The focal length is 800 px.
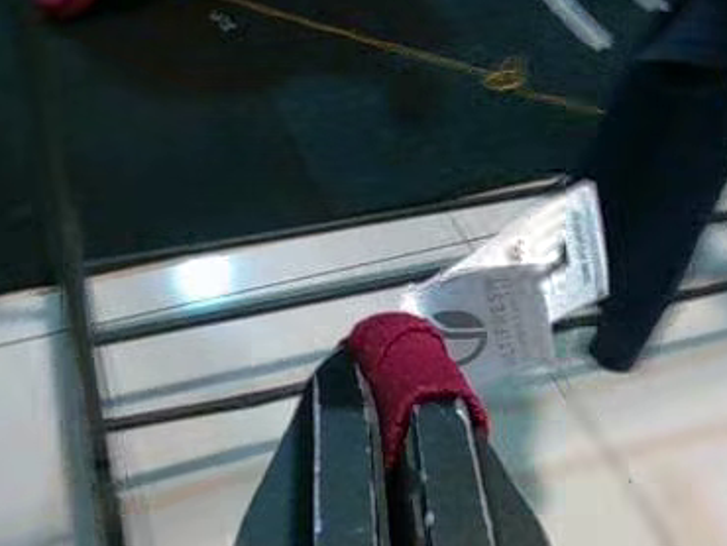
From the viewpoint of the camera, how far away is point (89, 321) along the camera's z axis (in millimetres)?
692

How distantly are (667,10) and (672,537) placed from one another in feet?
1.96

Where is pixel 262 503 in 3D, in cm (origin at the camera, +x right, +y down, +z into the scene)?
(-1.0, 2.3, 8.1)

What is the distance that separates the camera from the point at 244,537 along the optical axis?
7.9cm

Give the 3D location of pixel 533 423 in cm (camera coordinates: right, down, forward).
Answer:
(21.1, 18.7, 101.3)

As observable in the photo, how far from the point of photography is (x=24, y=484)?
2.776 ft

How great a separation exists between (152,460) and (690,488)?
64.0 centimetres

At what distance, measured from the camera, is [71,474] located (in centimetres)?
86.2

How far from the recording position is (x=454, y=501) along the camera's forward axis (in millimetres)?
76

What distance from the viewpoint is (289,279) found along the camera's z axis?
1.10 meters

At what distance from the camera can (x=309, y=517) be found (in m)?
0.07

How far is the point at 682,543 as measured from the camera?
943 millimetres
